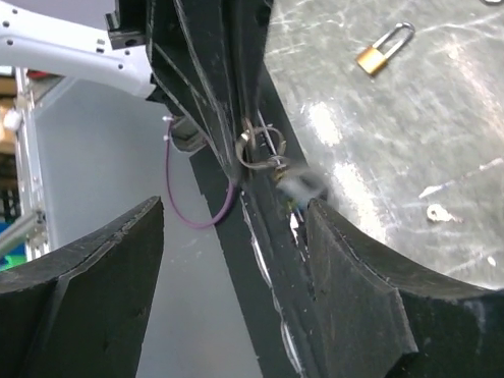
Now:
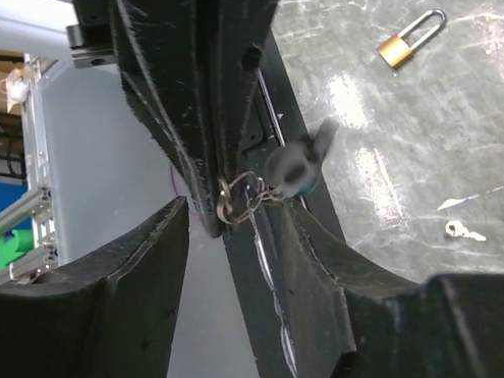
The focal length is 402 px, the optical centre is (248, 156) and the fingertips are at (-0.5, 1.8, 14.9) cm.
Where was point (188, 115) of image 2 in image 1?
[216, 63]
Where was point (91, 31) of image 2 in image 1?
[128, 11]
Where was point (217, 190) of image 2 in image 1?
[239, 132]
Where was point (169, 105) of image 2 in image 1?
[201, 54]
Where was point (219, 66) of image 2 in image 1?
[239, 20]
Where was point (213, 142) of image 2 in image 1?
[235, 88]
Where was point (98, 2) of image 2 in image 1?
out of view
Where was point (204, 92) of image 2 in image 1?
[227, 44]
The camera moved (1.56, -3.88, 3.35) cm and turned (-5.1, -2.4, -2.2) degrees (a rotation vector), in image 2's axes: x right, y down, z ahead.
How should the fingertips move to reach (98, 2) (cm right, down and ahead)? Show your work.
In image 1: out of view, so can't triangulate
Depth ≈ 13.1 cm
Right of the camera = (x - centre x) · depth / focal length = (98 - 248) · 13.1 / 402 = -4.9 cm
Down from the camera = (y - centre y) · depth / focal length = (2 - 156) · 13.1 / 402 = -5.0 cm
Offset = (right, down, depth) - fingertips = (-4.9, -5.0, 13.1) - (-0.5, 1.8, 14.9) = (-4.4, -6.8, -1.8) cm
Between the fingers? no
